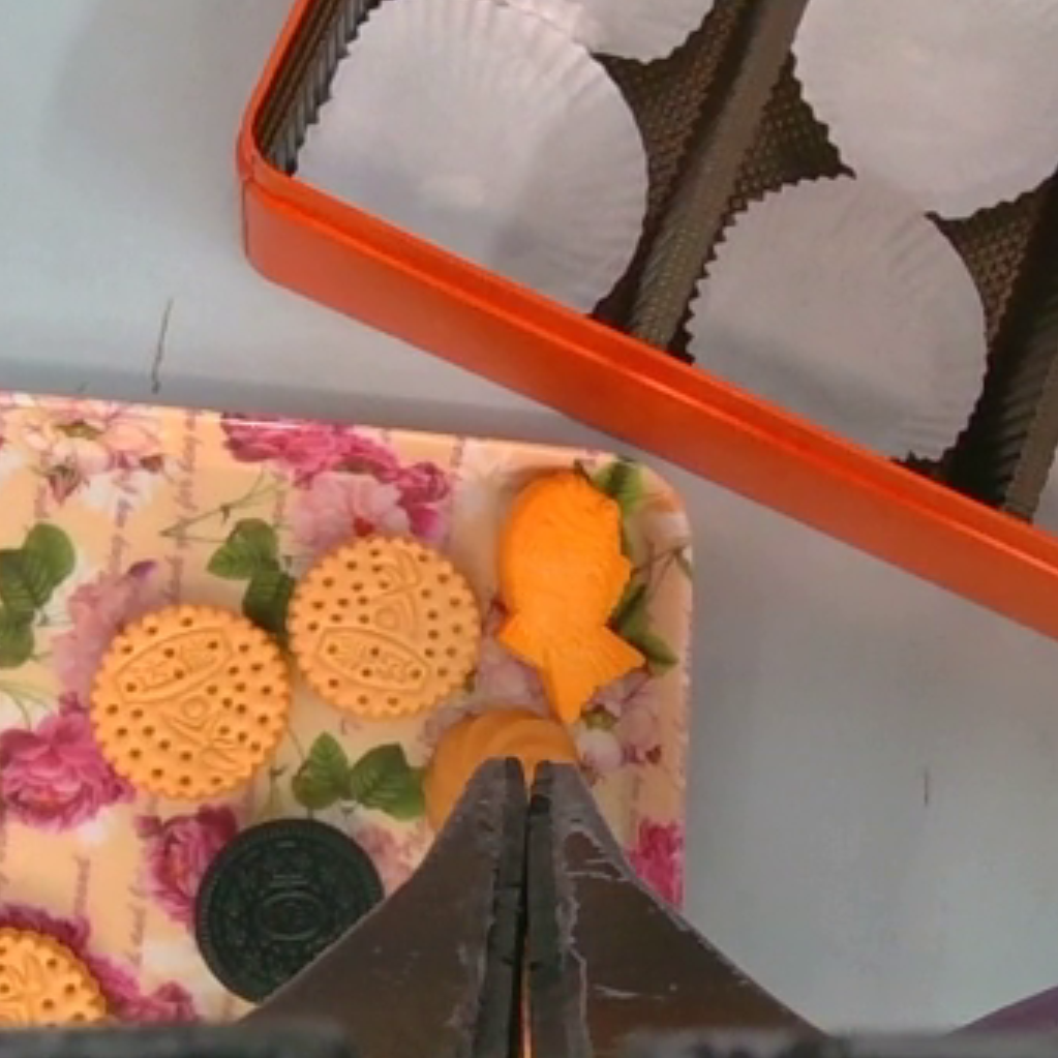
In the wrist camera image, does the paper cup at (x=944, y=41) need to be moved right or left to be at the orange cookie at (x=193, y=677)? left
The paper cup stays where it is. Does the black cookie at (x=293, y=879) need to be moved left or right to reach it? right
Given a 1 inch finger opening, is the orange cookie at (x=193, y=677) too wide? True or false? true
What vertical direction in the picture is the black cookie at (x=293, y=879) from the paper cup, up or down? down
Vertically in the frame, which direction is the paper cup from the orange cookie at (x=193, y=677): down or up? up
